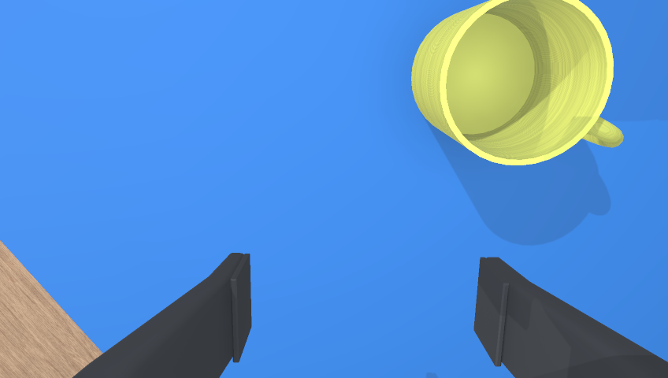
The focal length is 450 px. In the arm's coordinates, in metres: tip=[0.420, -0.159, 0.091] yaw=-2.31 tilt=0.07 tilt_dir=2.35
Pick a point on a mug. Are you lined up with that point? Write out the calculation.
Mug: at (517, 79)
Where the gripper would land: (347, 159)
Gap right in the image ≈ 0.112 m
Gap up in the image ≈ 0.056 m
Image right, in the arm's axes = (cos(yaw), sin(yaw)) = (cos(-2.31), sin(-2.31)) = (-0.674, -0.739)
Image up, in the arm's axes = (-sin(yaw), cos(yaw)) = (0.739, -0.674)
Move = gap right × image right + gap up × image up = 0.112 × (-0.674, -0.739) + 0.056 × (0.739, -0.674) = (-0.034, -0.121) m
New position = tip + move = (0.420, -0.159) + (-0.034, -0.121) = (0.386, -0.280) m
Distance to move = √((-0.034)² + (-0.121)²) = 0.126 m
Lined up (within 0.02 m)? 0.126 ≥ 0.02, so no
